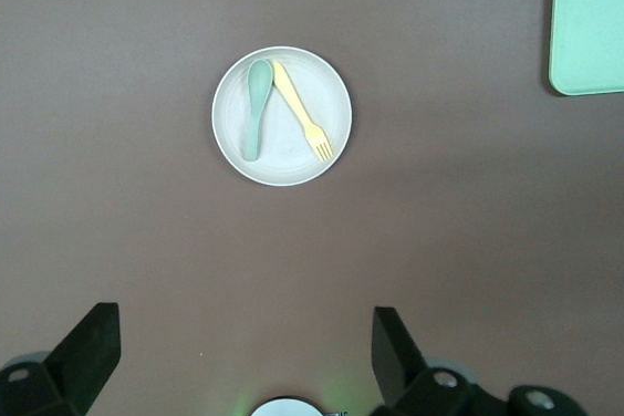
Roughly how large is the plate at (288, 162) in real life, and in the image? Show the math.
Actual size ≈ 20.2 cm
Opposite edges: (211, 116), (351, 116)
Size in pixels = 351 - 211 = 140 px
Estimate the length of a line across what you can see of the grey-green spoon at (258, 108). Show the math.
Actual size ≈ 14.3 cm
Opposite edges: (256, 159), (260, 60)
Size in pixels = sqrt((260 - 256)^2 + (159 - 60)^2) = 99 px
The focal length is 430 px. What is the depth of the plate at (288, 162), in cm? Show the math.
Distance from the camera = focal length * actual size / size in pixels = 430 * 20.2 / 140 = 62.0 cm
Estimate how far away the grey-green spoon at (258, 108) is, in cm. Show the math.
Distance from the camera = focal length * actual size / size in pixels = 430 * 14.3 / 99 = 62.1 cm
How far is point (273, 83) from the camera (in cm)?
62.4
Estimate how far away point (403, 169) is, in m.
0.65
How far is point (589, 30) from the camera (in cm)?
59.1
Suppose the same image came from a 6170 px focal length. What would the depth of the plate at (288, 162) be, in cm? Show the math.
Distance from the camera = focal length * actual size / size in pixels = 6170 * 20.2 / 140 = 890.2 cm
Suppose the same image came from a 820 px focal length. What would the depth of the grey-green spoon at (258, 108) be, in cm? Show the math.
Distance from the camera = focal length * actual size / size in pixels = 820 * 14.3 / 99 = 118.4 cm
